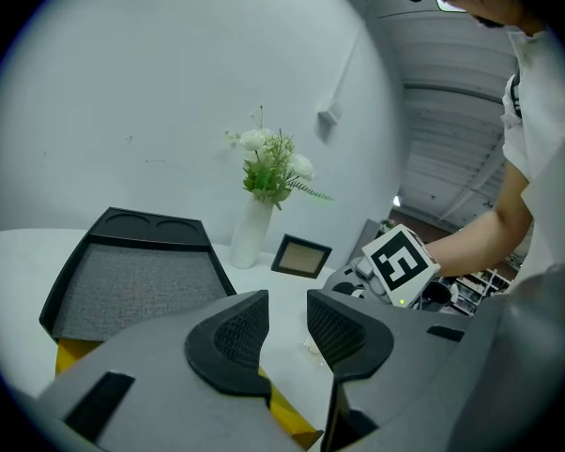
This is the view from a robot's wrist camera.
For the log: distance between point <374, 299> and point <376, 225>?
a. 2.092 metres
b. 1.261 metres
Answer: b
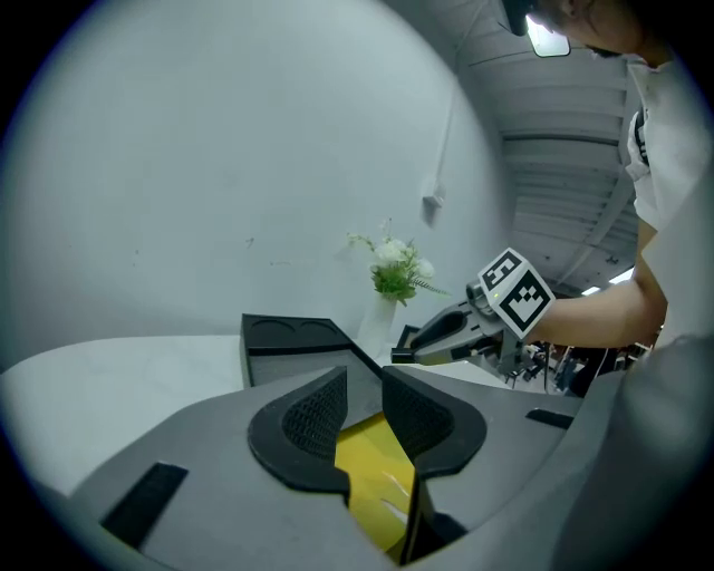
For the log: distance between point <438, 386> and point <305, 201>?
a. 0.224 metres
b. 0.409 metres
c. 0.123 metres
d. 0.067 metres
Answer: b
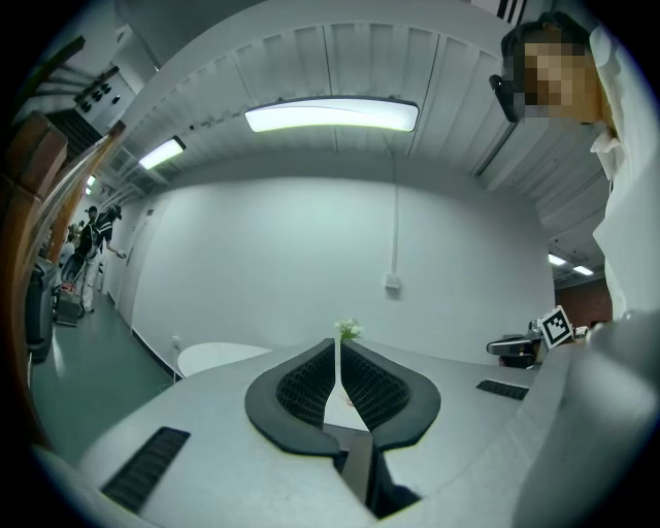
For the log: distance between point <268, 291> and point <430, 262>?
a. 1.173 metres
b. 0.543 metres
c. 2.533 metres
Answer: a
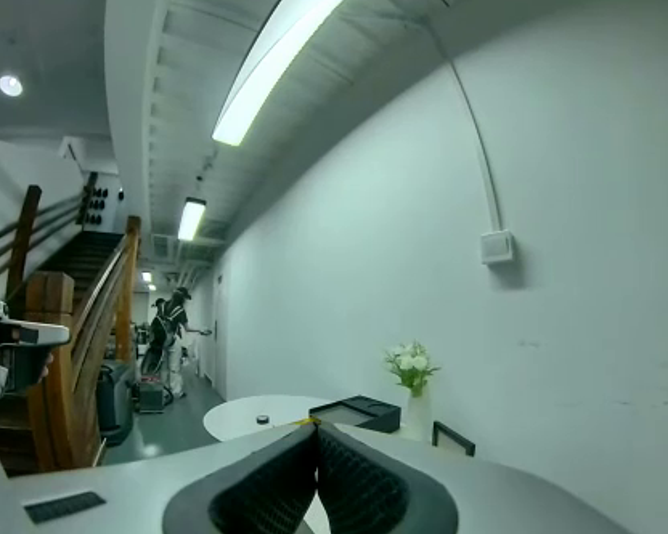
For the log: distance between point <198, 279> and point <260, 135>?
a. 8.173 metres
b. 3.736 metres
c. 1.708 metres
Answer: b
